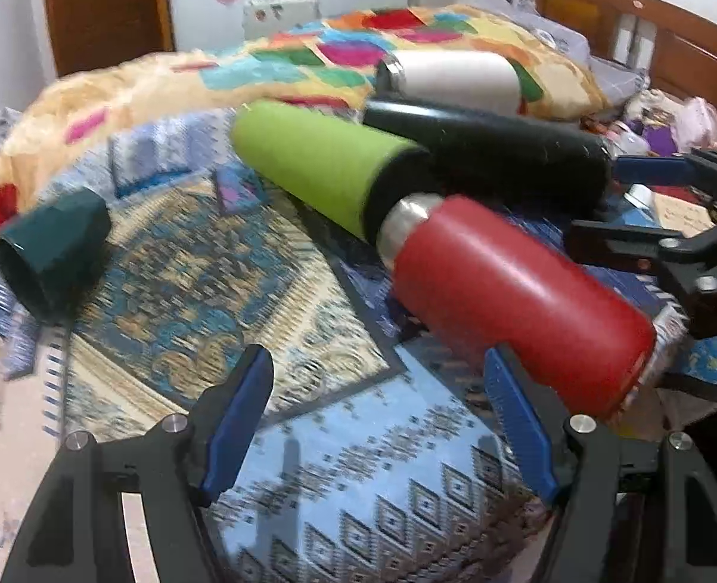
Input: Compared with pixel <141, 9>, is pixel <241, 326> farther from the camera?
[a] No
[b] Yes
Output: a
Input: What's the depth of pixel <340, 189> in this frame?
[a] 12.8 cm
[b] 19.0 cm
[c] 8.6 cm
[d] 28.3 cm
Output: b
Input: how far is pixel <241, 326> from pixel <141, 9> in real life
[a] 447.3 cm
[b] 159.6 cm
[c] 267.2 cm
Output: c
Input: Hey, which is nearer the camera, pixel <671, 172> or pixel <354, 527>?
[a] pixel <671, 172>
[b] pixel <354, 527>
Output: b
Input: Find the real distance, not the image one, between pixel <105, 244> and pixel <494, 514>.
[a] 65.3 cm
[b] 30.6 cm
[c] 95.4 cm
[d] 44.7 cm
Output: b
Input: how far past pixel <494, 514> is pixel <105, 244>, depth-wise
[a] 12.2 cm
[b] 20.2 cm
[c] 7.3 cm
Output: a
